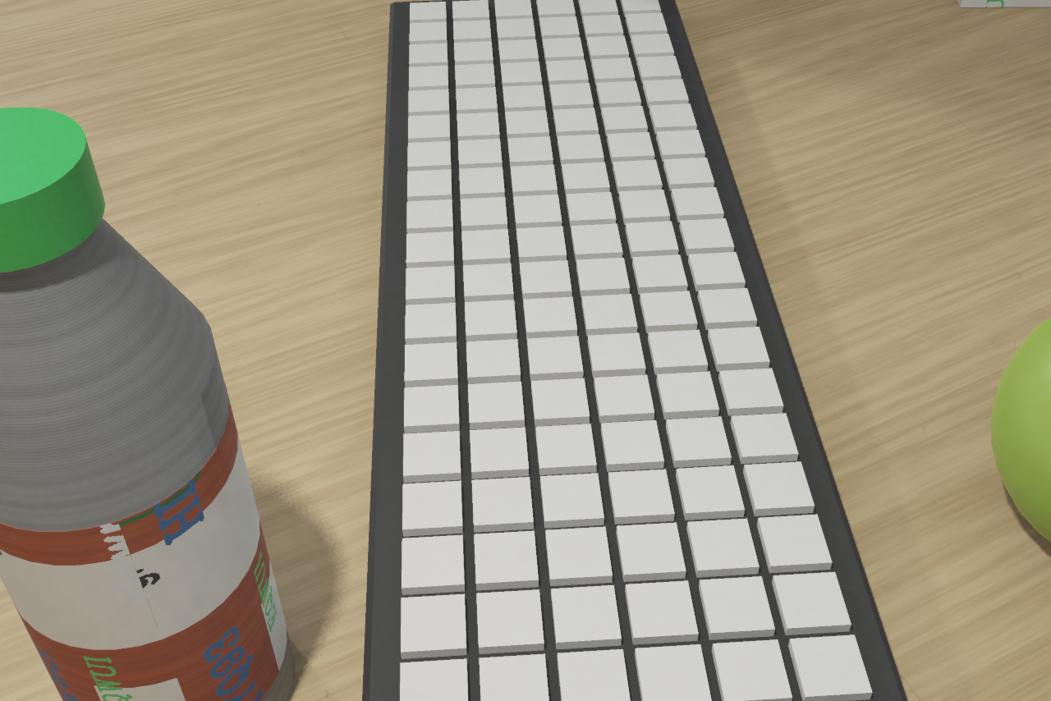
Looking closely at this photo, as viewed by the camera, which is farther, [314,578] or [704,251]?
[704,251]

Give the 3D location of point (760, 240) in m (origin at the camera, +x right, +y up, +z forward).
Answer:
(0.086, 0.040, 0.440)

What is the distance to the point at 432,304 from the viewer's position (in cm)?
38.9

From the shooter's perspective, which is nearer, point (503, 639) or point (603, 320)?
point (503, 639)

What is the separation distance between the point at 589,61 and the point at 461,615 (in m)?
0.282

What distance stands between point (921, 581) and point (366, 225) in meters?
0.233

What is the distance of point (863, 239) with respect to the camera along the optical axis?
0.440 meters

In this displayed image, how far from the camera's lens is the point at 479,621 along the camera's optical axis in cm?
30.0

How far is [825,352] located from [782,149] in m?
0.119

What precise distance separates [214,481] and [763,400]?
176mm

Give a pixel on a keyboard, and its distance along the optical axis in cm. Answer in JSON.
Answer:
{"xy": [589, 387], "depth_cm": 36.5}

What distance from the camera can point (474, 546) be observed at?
0.321 m

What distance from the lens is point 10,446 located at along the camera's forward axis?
0.692ft

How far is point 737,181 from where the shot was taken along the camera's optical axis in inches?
18.39

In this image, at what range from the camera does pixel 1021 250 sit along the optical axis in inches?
17.07

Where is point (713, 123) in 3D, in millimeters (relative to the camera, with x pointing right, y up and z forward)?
(73, 89, 472)

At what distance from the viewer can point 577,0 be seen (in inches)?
21.62

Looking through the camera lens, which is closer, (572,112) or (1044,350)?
(1044,350)
